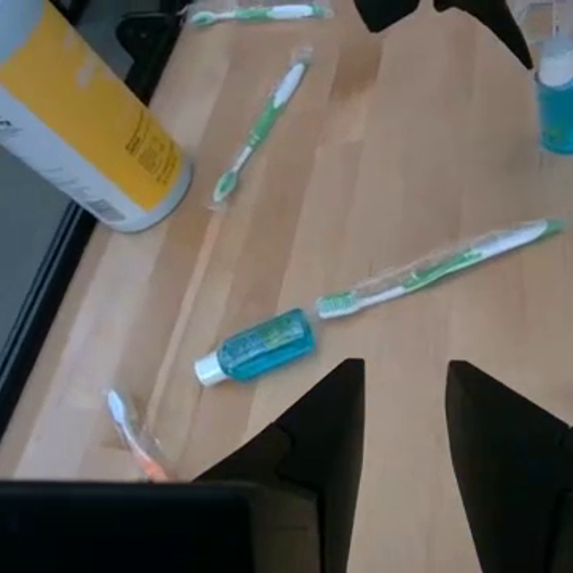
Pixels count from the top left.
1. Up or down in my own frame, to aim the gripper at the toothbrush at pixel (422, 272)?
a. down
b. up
a
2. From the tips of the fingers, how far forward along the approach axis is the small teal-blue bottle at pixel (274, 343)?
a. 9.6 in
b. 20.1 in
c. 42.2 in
a
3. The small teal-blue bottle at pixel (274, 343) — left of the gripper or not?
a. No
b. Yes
b
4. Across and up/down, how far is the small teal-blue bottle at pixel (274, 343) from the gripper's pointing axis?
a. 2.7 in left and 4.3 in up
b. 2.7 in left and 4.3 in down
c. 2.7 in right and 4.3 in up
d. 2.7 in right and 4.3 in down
b
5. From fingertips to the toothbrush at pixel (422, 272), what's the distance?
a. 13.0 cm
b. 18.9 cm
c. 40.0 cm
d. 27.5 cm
d
